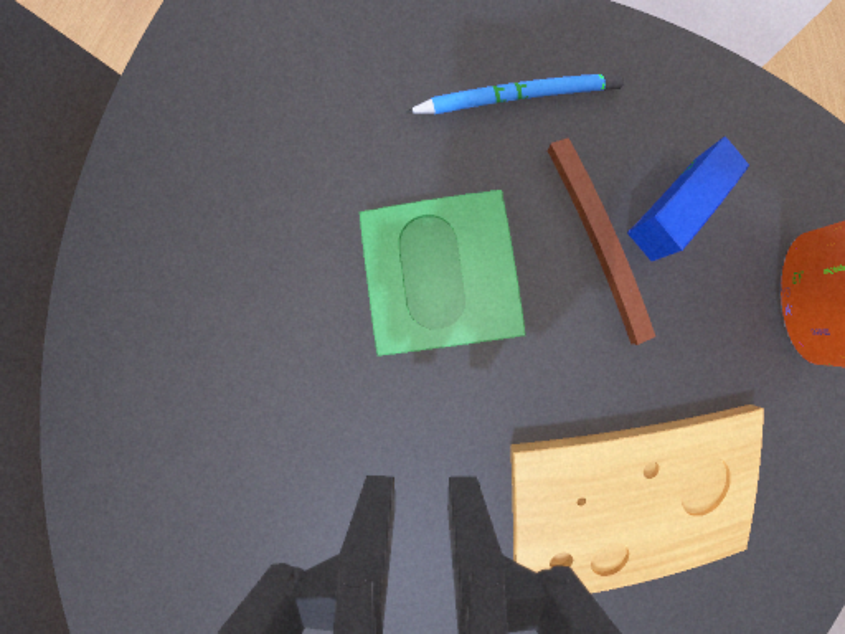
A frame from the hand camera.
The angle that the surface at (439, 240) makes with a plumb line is 90°.
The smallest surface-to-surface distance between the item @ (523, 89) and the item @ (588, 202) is 0.026 m.
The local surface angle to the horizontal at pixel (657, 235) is 89°.
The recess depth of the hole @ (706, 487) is 0.004 m.
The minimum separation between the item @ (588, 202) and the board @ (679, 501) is 0.039 m.
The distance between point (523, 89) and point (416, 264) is 0.097 m.
